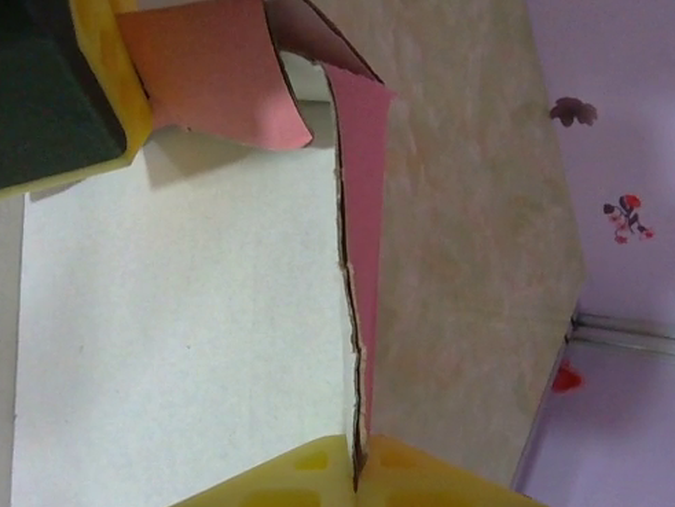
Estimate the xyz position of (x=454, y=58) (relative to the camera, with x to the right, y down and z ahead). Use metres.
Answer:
(0.081, -0.135, 0.369)

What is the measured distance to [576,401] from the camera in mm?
647

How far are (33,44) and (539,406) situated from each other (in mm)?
580

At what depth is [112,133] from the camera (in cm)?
8.3

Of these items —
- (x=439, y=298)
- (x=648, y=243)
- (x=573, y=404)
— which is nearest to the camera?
(x=439, y=298)

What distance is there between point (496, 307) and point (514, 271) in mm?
46

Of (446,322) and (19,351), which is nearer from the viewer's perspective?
(19,351)

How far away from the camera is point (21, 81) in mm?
66

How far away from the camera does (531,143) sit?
1.583ft

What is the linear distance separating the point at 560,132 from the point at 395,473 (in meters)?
0.521

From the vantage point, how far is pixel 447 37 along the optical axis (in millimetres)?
360

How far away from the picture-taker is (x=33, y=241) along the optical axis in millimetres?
162

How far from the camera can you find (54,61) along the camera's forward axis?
0.063m

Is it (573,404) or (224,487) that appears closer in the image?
(224,487)

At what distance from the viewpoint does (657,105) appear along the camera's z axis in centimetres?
45.7

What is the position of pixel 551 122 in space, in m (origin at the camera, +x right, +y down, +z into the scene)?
(0.210, -0.128, 0.518)

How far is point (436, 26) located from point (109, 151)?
12.24 inches
